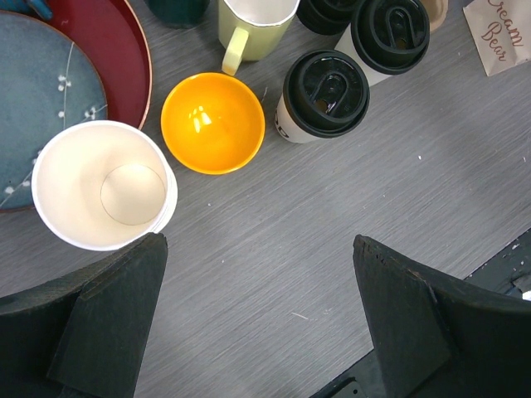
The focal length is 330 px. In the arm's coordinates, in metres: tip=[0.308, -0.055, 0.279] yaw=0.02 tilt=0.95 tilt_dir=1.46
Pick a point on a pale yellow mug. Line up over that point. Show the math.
Pale yellow mug: at (253, 25)
Spot straight below the gripper: (224, 227)
Error right in the image ≈ 0.020 m
Error up in the image ≈ 0.196 m
Image right, in the arm's axes = (cos(yaw), sin(yaw)) = (cos(0.02), sin(0.02)) = (1.000, 0.020)
Image up, in the arm's axes = (-sin(yaw), cos(yaw)) = (-0.020, 1.000)
Move = error right · image right + error up · image up = 0.020 · (1.000, 0.020) + 0.196 · (-0.020, 1.000) = (0.016, 0.196) m
Target = tip + move = (0.308, -0.055) + (0.016, 0.196) = (0.324, 0.141) m
Distance to move = √(0.016² + 0.196²) = 0.197 m
Already lined up (within 0.02 m)? 0.197 ≥ 0.02, so no
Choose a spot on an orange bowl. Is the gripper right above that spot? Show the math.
Orange bowl: at (212, 122)
Spot straight below the gripper: (224, 227)
Error right in the image ≈ -0.015 m
Error up in the image ≈ 0.126 m
Image right, in the arm's axes = (cos(yaw), sin(yaw)) = (cos(0.02), sin(0.02)) = (1.000, 0.020)
Image up, in the arm's axes = (-sin(yaw), cos(yaw)) = (-0.020, 1.000)
Move = error right · image right + error up · image up = -0.015 · (1.000, 0.020) + 0.126 · (-0.020, 1.000) = (-0.018, 0.126) m
Target = tip + move = (0.308, -0.055) + (-0.018, 0.126) = (0.290, 0.071) m
Distance to move = √((-0.018)² + 0.126²) = 0.127 m
Lined up (within 0.02 m)? 0.127 ≥ 0.02, so no
